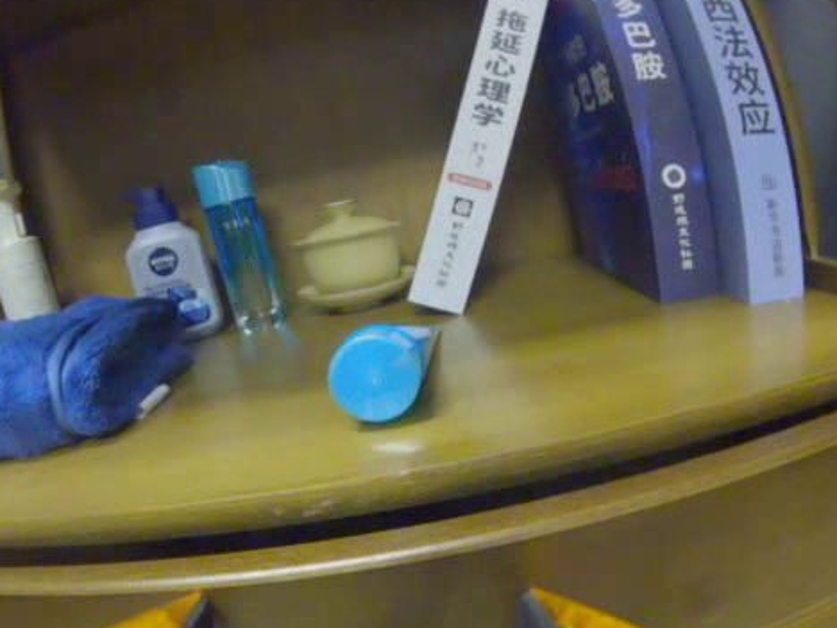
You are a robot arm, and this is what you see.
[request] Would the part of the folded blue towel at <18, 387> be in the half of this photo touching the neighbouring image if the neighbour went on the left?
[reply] yes
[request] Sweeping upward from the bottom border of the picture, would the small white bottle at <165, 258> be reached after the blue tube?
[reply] yes
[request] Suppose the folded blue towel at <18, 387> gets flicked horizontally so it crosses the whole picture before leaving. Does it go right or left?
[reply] right
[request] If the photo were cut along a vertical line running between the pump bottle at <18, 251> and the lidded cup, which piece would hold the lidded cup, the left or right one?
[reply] right
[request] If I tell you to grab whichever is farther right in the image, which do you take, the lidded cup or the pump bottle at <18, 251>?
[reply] the lidded cup
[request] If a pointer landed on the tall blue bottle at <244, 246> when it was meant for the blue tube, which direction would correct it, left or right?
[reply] right
